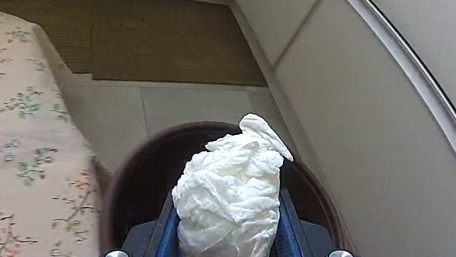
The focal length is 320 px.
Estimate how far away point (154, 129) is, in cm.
67.8
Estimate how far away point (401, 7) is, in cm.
46.7
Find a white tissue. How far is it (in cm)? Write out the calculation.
Location: (226, 195)
Endpoints: (177, 182), (278, 216)
Size in the image = √((278 − 177)² + (216 − 182)²) = 107 px
Physical size ≈ 3.5 cm
Distance from the camera = focal length × physical size ÷ size in the image = 320 × 3.5 ÷ 107 = 10.5 cm
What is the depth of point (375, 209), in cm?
52.7
